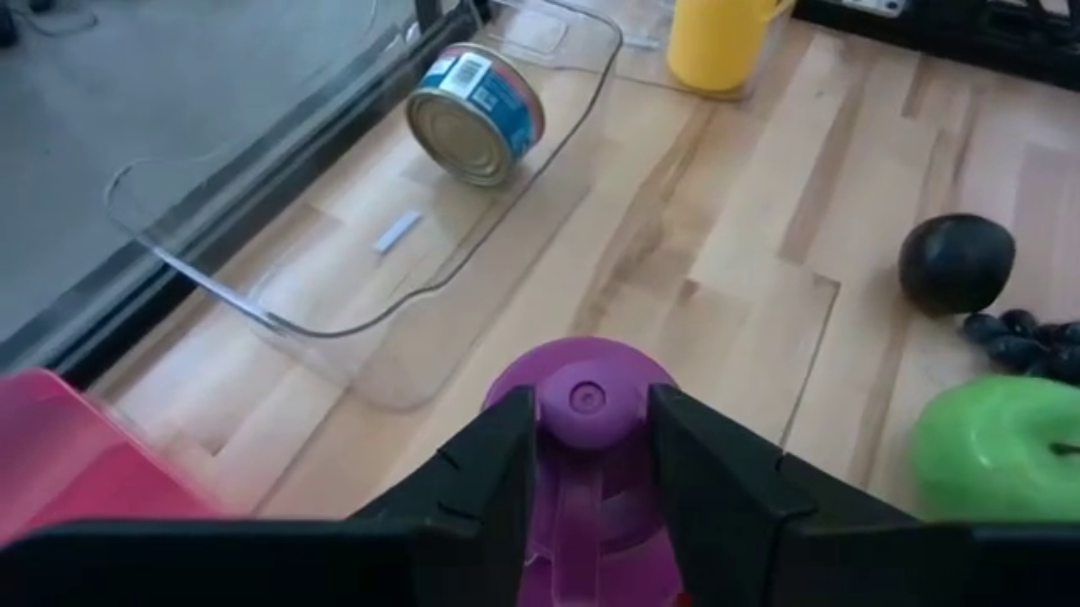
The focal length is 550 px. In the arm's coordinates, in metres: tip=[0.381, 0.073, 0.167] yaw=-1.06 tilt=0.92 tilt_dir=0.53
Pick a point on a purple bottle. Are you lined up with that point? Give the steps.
Purple bottle: at (598, 557)
Going straight down, the gripper lands at: (595, 403)
Error right in the picture ≈ 0.000 m
Error up in the picture ≈ -0.028 m
Picture right, in the arm's axes = (cos(yaw), sin(yaw)) = (cos(-1.06), sin(-1.06)) = (0.489, -0.872)
Picture up, in the arm's axes = (-sin(yaw), cos(yaw)) = (0.872, 0.489)
Move = error right × picture right + error up × picture up = 0.000 × (0.489, -0.872) + (-0.028) × (0.872, 0.489) = (-0.024, -0.014) m
Goal = tip + move = (0.381, 0.073) + (-0.024, -0.014) = (0.357, 0.059) m
Length of the move = √((-0.024)² + (-0.014)²) = 0.028 m
Lined up (within 0.02 m)? 0.028 ≥ 0.02, so no
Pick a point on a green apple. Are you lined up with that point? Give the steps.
Green apple: at (996, 437)
Going straight down, the gripper lands at: (595, 403)
Error right in the picture ≈ 0.175 m
Error up in the picture ≈ 0.034 m (as if seen from straight overhead; perspective puts the point's pixel below the landing spot)
Picture right, in the arm's axes = (cos(yaw), sin(yaw)) = (cos(-1.06), sin(-1.06)) = (0.489, -0.872)
Picture up, in the arm's axes = (-sin(yaw), cos(yaw)) = (0.872, 0.489)
Move = error right × picture right + error up × picture up = 0.175 × (0.489, -0.872) + 0.034 × (0.872, 0.489) = (0.115, -0.136) m
Goal = tip + move = (0.381, 0.073) + (0.115, -0.136) = (0.496, -0.063) m
Length of the move = √(0.115² + (-0.136)²) = 0.178 m
Lined up (within 0.02 m)? 0.178 ≥ 0.02, so no
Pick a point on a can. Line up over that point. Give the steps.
Can: at (475, 110)
Going straight down, the gripper lands at: (595, 403)
Error right in the picture ≈ -0.055 m
Error up in the picture ≈ 0.230 m
Picture right, in the arm's axes = (cos(yaw), sin(yaw)) = (cos(-1.06), sin(-1.06)) = (0.489, -0.872)
Picture up, in the arm's axes = (-sin(yaw), cos(yaw)) = (0.872, 0.489)
Move = error right × picture right + error up × picture up = -0.055 × (0.489, -0.872) + 0.230 × (0.872, 0.489) = (0.174, 0.160) m
Goal = tip + move = (0.381, 0.073) + (0.174, 0.160) = (0.555, 0.233) m
Length of the move = √(0.174² + 0.160²) = 0.236 m
Lined up to begin with (within 0.02 m)? 0.236 ≥ 0.02, so no
